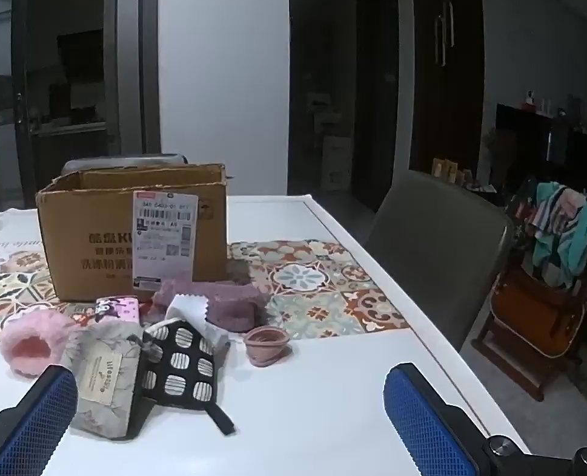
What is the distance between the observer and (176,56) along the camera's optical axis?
144.9cm

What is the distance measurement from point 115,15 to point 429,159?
2300 mm

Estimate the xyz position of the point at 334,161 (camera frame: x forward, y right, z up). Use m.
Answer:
(3.791, 0.430, 0.781)

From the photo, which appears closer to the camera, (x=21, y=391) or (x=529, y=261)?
(x=21, y=391)

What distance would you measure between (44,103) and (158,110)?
8.721 feet

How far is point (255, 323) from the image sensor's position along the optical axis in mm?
418

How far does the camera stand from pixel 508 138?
2409 millimetres

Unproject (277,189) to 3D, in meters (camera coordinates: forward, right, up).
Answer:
(1.770, -0.072, 0.233)

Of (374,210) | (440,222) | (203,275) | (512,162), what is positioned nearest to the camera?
(203,275)

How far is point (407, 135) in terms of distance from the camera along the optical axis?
2693mm

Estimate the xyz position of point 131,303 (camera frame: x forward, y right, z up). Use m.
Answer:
(0.387, -0.181, -0.073)

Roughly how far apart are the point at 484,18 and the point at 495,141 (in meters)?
1.031

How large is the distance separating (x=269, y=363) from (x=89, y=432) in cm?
18.1

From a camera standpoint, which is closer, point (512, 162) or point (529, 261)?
point (529, 261)

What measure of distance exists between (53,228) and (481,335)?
5.636 ft

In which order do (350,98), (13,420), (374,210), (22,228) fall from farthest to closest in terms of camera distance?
(350,98) > (374,210) > (22,228) > (13,420)

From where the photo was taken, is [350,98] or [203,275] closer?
[203,275]

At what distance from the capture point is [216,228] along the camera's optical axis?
41.5 centimetres

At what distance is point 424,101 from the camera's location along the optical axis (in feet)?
8.242

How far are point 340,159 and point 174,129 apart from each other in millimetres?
2464

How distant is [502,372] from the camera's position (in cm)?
140.1

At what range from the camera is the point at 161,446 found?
0.805 feet

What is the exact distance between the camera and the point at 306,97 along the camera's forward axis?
3896mm
